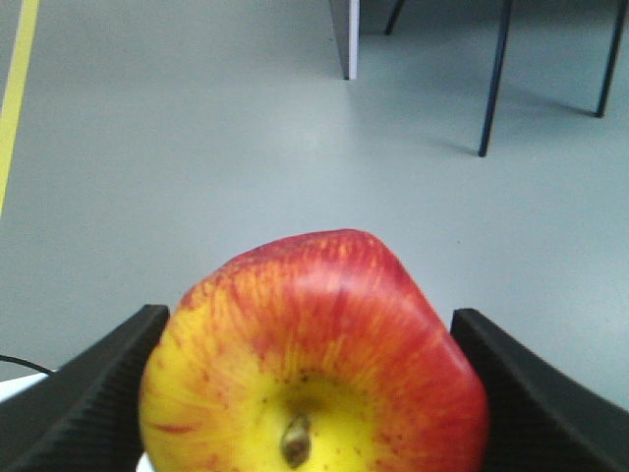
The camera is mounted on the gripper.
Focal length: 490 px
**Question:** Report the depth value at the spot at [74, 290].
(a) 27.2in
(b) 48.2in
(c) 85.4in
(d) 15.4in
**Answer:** b

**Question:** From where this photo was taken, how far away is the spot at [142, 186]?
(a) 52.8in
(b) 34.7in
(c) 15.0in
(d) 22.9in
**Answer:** a

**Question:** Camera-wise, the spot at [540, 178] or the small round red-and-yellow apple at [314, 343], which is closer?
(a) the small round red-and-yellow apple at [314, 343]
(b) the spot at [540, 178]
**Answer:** a

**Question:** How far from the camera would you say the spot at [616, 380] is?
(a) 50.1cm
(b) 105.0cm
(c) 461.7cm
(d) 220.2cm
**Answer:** b

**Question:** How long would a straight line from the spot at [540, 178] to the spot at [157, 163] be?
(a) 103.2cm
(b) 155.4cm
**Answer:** a

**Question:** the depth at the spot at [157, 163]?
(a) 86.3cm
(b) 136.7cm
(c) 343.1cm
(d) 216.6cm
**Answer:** b

